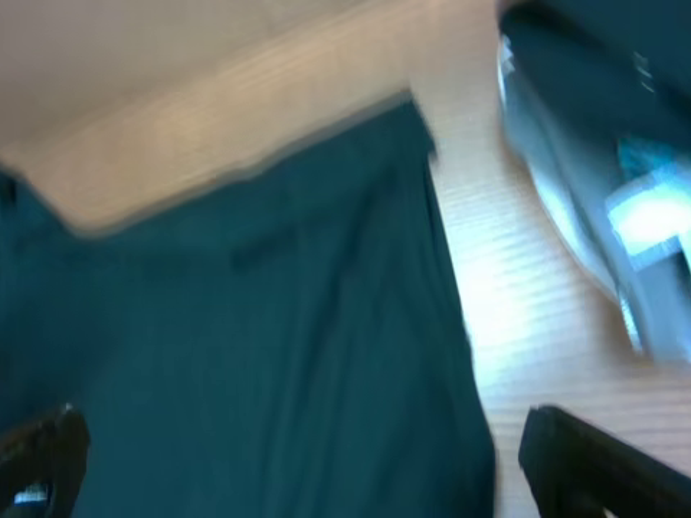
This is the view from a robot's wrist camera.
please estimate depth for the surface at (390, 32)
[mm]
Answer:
438
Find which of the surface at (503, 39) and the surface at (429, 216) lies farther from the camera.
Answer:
surface at (429, 216)
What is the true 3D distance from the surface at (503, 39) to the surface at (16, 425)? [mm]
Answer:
557
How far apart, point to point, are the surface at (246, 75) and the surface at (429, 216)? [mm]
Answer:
246
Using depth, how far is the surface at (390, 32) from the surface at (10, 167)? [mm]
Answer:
484
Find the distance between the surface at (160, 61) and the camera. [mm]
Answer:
458
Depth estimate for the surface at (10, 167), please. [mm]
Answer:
546
